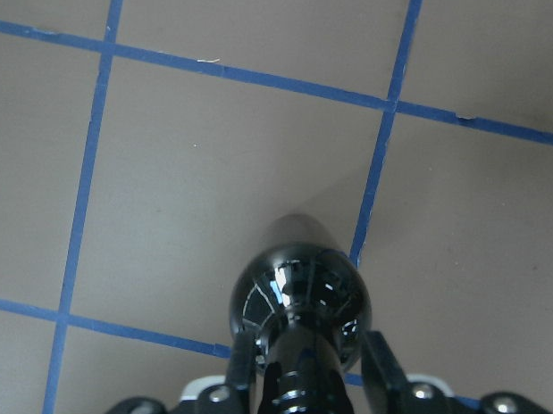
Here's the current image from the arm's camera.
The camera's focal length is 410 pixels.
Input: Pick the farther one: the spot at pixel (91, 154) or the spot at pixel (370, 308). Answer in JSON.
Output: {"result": "spot at pixel (91, 154)"}
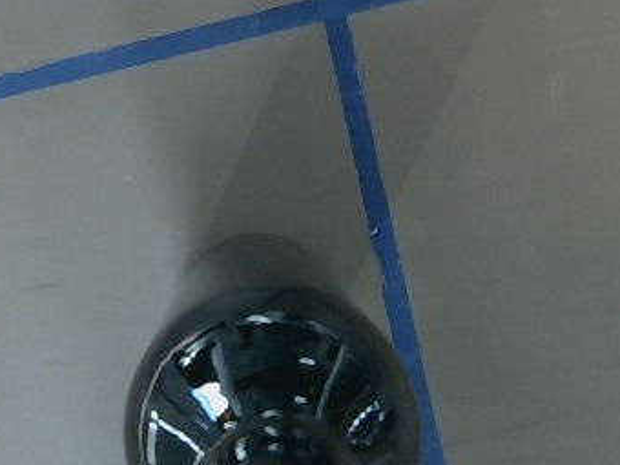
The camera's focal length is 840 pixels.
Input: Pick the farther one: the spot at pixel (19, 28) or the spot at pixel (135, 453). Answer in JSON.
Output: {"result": "spot at pixel (19, 28)"}
